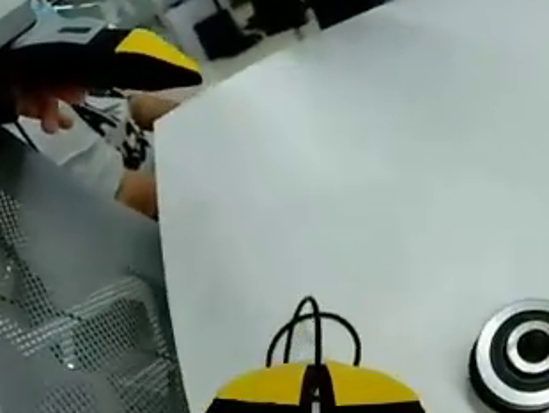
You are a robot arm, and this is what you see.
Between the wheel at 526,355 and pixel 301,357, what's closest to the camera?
The wheel at 526,355
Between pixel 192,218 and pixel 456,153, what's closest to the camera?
Pixel 456,153
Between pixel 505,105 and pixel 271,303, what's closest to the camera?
Pixel 271,303
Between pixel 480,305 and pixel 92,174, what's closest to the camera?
Pixel 480,305
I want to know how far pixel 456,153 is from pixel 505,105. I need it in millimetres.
64 millimeters
